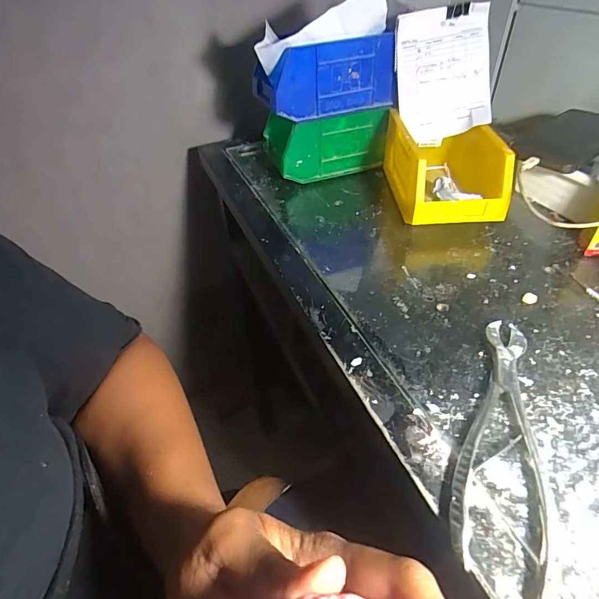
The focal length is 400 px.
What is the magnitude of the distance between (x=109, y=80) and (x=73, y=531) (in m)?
0.596

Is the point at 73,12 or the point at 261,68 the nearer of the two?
the point at 261,68

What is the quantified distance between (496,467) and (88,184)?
2.291ft

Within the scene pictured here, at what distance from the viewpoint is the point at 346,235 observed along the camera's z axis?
0.471 meters

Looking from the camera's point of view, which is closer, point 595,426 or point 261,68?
point 595,426

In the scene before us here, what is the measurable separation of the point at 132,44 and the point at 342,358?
1.790ft

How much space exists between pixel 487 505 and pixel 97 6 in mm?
709

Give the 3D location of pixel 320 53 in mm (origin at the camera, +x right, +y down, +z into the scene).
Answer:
(23, -277, 439)

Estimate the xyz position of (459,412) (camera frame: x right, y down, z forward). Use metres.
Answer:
(0.118, 0.083, 0.311)

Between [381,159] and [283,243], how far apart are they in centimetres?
21.8

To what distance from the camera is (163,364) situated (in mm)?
376

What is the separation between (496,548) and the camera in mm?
253

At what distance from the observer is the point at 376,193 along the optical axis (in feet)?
1.734

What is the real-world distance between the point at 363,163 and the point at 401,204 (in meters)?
0.097

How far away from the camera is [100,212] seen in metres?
0.704

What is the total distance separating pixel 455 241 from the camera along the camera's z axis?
46.0cm

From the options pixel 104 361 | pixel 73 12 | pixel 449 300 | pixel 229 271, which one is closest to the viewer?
pixel 104 361

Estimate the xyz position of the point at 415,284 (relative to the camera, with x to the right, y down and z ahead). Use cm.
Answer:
(11.5, -1.7, 40.9)

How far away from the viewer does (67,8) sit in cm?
51.3

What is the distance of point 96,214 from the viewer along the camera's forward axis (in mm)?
703

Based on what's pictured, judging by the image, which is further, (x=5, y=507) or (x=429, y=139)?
(x=429, y=139)

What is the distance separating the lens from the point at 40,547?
0.203 meters

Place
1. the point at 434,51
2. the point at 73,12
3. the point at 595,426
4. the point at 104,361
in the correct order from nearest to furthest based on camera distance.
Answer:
the point at 595,426
the point at 104,361
the point at 434,51
the point at 73,12
